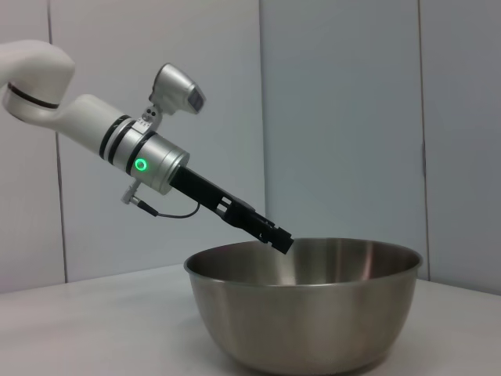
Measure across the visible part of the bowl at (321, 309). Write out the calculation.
Actual span ≈ 17.7 cm
Edges: (199, 309), (410, 304)
Span in the image = √((410 - 199)² + (309 - 304)²) = 211 px
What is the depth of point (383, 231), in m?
0.78
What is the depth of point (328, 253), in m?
0.54
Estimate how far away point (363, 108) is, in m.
0.79
